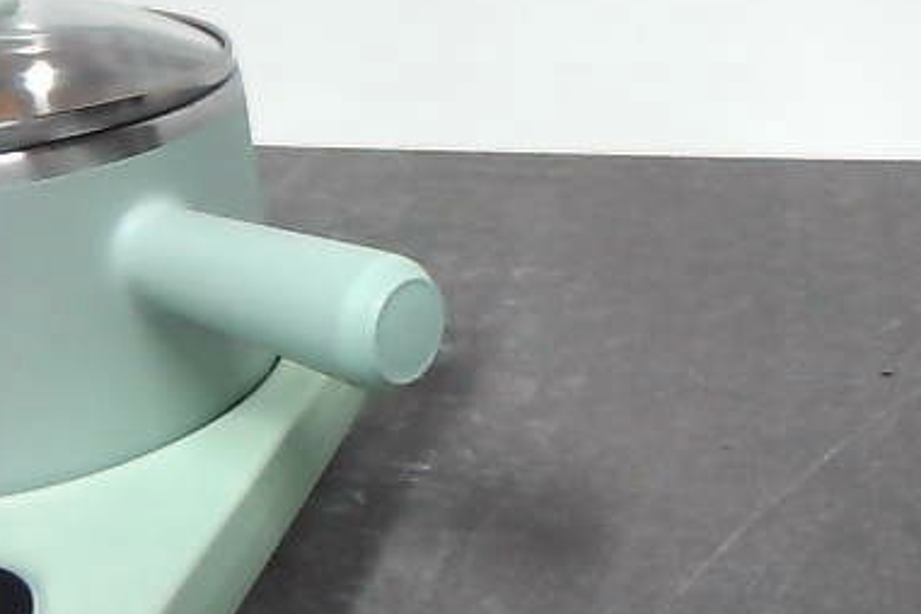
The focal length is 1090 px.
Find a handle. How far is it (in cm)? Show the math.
Location: (354, 310)
Endpoints: (264, 343), (292, 233)
Apparent size = √((292 − 264)² + (343 − 233)²) = 114 px
Physical size ≈ 2.7 cm
Distance = focal length × physical size / apparent size = 1090 × 2.7 / 114 = 25.8 cm
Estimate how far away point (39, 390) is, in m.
0.278
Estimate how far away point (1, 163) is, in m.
0.251
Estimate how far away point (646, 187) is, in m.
0.676
